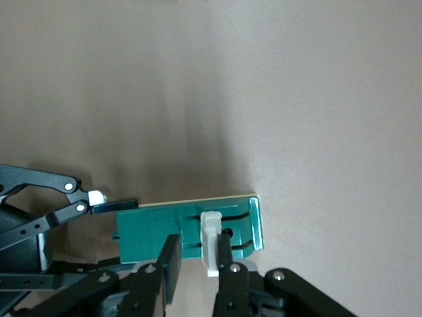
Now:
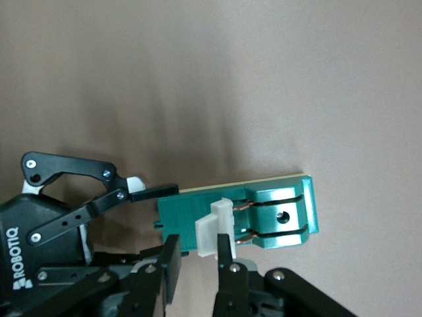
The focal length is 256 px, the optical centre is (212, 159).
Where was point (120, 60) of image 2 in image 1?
[92, 82]
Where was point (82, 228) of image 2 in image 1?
[40, 237]
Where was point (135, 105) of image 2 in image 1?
[104, 124]
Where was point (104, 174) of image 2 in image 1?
[66, 187]
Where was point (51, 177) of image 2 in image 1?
[15, 188]
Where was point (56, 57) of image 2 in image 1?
[33, 76]
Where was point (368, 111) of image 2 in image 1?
[313, 139]
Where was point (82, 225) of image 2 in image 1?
[40, 234]
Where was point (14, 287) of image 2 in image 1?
out of view
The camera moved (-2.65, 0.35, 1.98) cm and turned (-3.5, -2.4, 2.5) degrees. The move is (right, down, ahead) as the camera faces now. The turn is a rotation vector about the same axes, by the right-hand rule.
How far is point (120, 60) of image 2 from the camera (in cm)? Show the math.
In image 1: (92, 82)
Lens distortion: small
With the camera's turn undone = (92, 82) rotated by (3.5, 2.4, -2.5) degrees = (99, 71)
Shift in x = 99 − 120 = -21 px
Pixels from centre = 99 − 212 = -113 px
Depth = (focal length × move right − pixels from centre × move ahead) / shift = (256 × (-2.65) − (-113) × 1.98) / (-21) = (-678.4 − (-223.74)) / (-21) = -454.66 / (-21) = 21.7 cm
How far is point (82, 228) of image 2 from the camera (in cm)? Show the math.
In image 1: (40, 237)
Lens distortion: small
With the camera's turn undone = (40, 237) rotated by (3.5, 2.4, -2.5) degrees = (61, 225)
Shift in x = 61 − 82 = -21 px
Pixels from centre = 61 − 212 = -151 px
Depth = (focal length × move right − pixels from centre × move ahead) / shift = (256 × (-2.65) − (-151) × 1.98) / (-21) = (-678.4 − (-298.98)) / (-21) = -379.42 / (-21) = 18.1 cm
